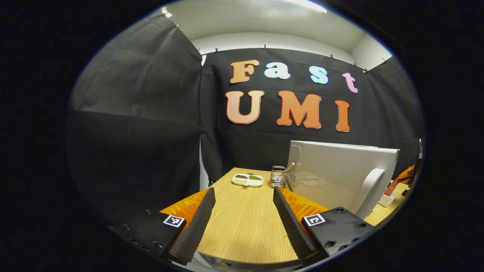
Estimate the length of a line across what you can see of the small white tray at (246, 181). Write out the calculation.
True size ≈ 16.4 cm
Edges: (231, 178), (263, 181)
Apparent size = √((263 - 231)² + (181 - 178)²) = 32 px
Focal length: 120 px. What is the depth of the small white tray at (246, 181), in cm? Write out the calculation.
Depth = focal length · true size / apparent size = 120 · 16.4 / 32 = 61.5 cm
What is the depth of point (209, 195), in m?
0.124
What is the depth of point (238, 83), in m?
0.950
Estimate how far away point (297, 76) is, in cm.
84.3
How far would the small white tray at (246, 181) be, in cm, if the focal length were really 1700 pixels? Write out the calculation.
Depth = focal length · true size / apparent size = 1700 · 16.4 / 32 = 871.2 cm
